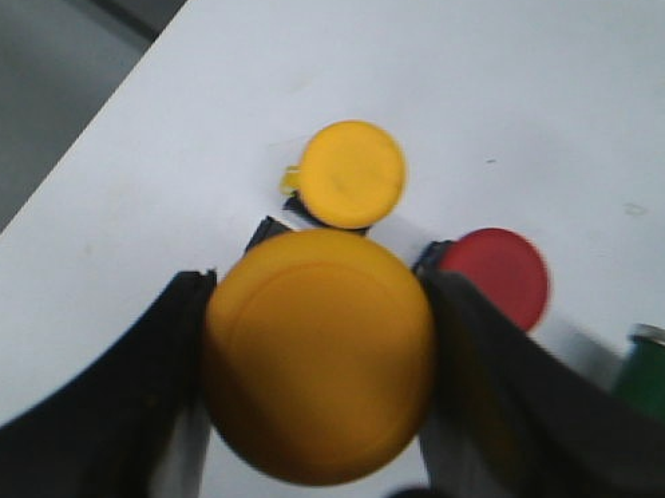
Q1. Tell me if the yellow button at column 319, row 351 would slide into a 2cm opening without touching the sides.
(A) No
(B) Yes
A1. (A) No

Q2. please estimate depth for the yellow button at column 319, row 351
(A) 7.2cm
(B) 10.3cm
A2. (B) 10.3cm

